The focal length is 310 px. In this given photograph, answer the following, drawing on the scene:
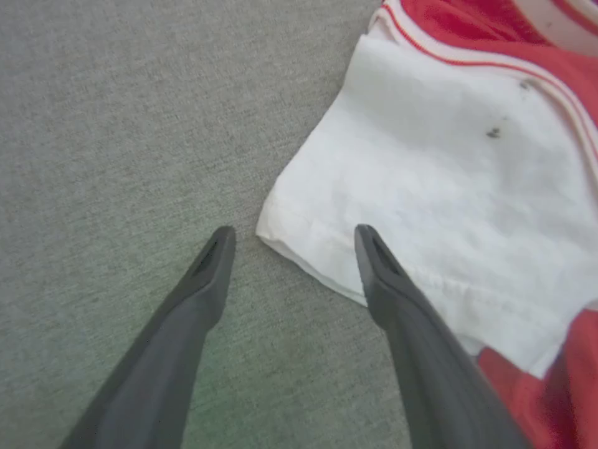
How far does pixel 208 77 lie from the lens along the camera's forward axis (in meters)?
0.110

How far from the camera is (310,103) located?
11.3cm

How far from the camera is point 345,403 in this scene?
100mm

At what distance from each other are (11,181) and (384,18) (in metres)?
0.153

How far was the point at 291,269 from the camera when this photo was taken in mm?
103

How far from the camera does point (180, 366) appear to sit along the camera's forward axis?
0.219ft

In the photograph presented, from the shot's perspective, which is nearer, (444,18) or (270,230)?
(270,230)

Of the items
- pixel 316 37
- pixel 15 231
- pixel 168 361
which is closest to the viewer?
pixel 168 361

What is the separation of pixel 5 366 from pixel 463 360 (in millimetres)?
127

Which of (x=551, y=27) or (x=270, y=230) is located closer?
(x=270, y=230)

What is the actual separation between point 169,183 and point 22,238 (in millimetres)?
51

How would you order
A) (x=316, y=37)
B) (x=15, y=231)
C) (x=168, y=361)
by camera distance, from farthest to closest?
(x=316, y=37)
(x=15, y=231)
(x=168, y=361)

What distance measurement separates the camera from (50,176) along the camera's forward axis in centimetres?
9.6

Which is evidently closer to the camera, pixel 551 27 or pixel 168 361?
pixel 168 361

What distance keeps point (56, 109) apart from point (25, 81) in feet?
0.060

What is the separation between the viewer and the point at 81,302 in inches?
3.61

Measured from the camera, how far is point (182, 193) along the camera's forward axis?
3.98 inches

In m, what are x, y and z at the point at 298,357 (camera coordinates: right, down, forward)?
(0.000, 0.043, 0.100)

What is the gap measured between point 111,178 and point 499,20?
17.7 centimetres

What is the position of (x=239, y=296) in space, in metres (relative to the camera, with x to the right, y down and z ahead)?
(-0.020, 0.023, 0.099)

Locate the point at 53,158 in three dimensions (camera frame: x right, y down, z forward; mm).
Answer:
(-85, -23, 98)

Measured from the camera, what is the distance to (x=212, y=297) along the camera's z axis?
0.082m

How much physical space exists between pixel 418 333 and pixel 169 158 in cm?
9.2
